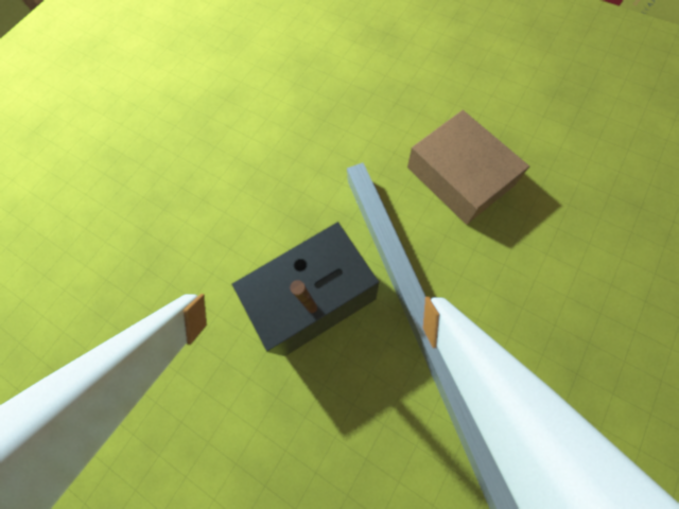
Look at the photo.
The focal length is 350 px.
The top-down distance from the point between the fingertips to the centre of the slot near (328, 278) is 4 cm.
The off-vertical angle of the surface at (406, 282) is 90°.
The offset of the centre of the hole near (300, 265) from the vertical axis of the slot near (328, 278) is 2 cm.
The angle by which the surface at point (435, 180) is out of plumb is 0°.
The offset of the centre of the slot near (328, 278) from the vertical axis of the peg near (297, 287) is 2 cm.
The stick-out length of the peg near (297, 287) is 6 cm.
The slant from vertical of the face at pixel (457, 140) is 90°.
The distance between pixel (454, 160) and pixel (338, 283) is 15 cm.
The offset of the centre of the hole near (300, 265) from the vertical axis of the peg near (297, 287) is 3 cm.
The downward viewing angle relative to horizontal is 71°.
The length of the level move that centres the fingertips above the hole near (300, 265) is 5 cm.
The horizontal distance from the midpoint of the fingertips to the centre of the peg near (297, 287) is 2 cm.
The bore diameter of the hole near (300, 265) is 1 cm.
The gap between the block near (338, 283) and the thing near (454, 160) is 10 cm.
